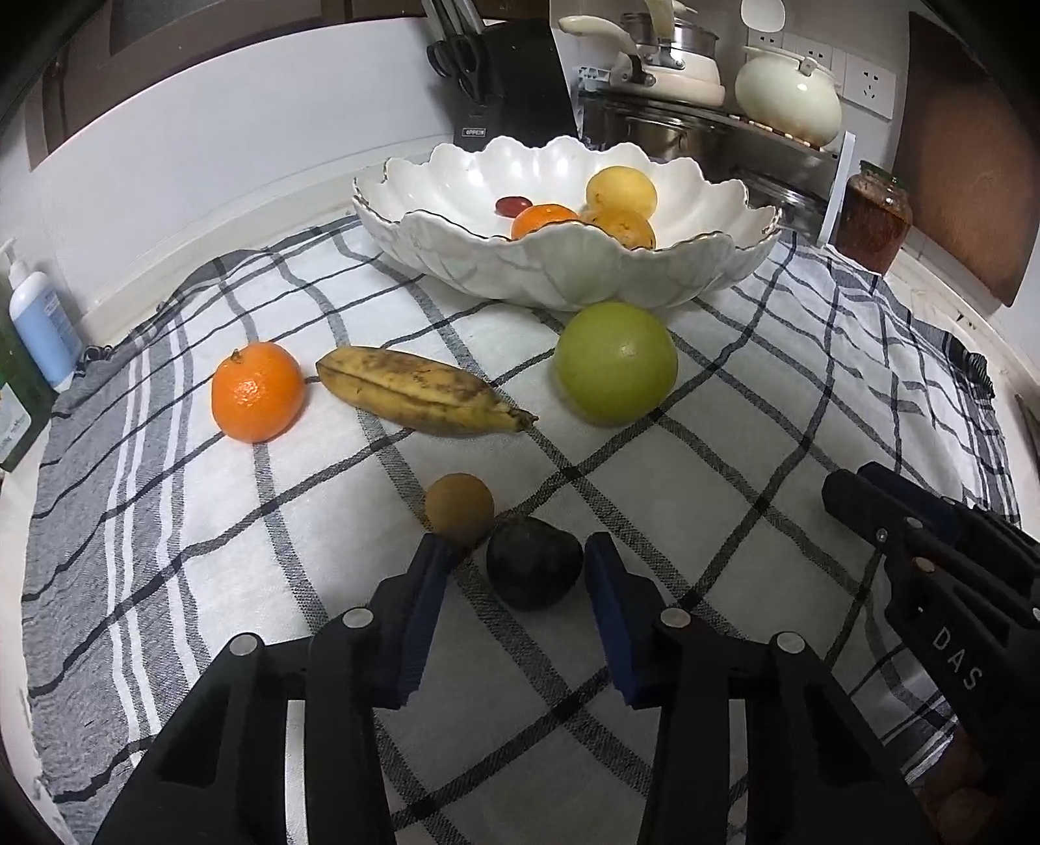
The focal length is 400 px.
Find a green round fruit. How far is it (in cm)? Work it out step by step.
Pixel: (615, 363)
Opposite edges: (583, 309), (644, 416)
Size in pixels = sqrt((644 - 583)**2 + (416 - 309)**2) = 123 px
True size ~ 4.6 cm
Depth = focal length * true size / size in pixels = 400 * 4.6 / 123 = 15.0 cm
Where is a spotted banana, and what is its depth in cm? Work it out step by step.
Pixel: (422, 389)
Opposite edges: (415, 430), (434, 361)
Size in pixels = sqrt((434 - 415)**2 + (430 - 361)**2) = 72 px
True size ~ 2.8 cm
Depth = focal length * true size / size in pixels = 400 * 2.8 / 72 = 15.6 cm
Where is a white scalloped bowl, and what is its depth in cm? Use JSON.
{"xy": [584, 273], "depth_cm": 15.7}
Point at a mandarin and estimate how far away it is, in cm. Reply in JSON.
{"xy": [259, 391], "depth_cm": 14.3}
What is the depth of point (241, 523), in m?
0.134
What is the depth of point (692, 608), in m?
0.114
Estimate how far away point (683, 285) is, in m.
0.170
